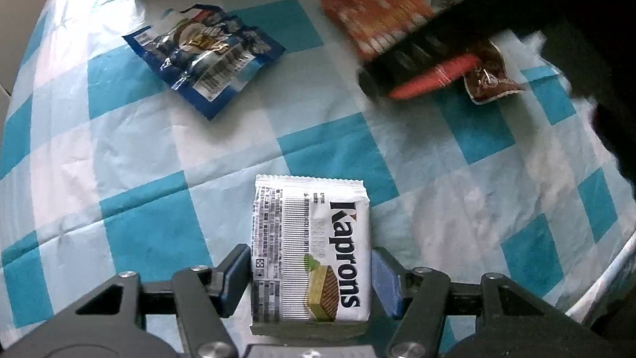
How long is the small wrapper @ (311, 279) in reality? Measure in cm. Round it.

7 centimetres

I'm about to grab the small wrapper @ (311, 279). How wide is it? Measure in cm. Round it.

5 centimetres

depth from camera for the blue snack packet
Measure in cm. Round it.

18 centimetres

